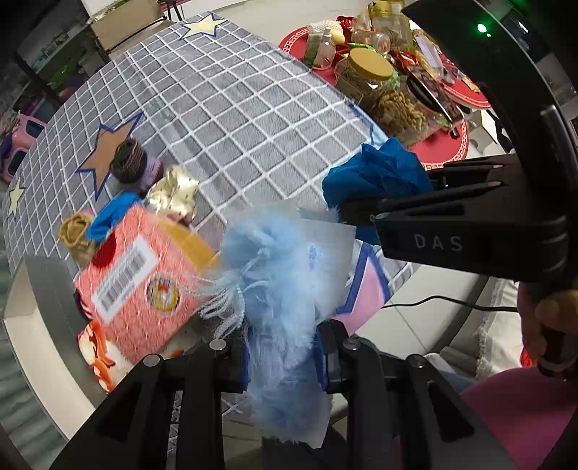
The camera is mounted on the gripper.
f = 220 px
Does this frame include the fluffy light-blue cloth? Answer: Yep
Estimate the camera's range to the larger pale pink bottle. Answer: I can't answer that: there isn't a larger pale pink bottle in the photo.
